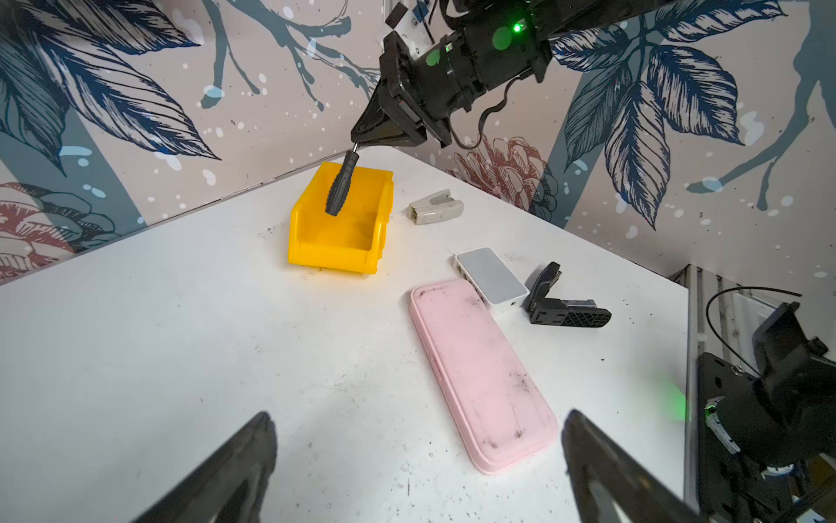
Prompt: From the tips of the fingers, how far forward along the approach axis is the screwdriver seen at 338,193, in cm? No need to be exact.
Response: 27 cm.

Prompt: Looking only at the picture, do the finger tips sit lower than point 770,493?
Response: Nope.

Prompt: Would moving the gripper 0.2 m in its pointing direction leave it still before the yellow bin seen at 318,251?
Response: Yep.

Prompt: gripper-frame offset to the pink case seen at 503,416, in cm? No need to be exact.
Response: 9 cm to the right, 17 cm down, 12 cm forward.

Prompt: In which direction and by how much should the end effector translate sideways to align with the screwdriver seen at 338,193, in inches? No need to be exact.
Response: 3 in to the left.

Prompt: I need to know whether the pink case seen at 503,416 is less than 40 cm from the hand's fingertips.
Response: Yep.

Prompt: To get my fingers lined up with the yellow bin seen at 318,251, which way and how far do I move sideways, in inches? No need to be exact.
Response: 5 in to the left.

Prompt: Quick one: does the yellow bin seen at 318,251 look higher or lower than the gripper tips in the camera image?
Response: Higher.

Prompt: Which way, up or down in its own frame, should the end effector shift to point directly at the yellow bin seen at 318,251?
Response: Down.

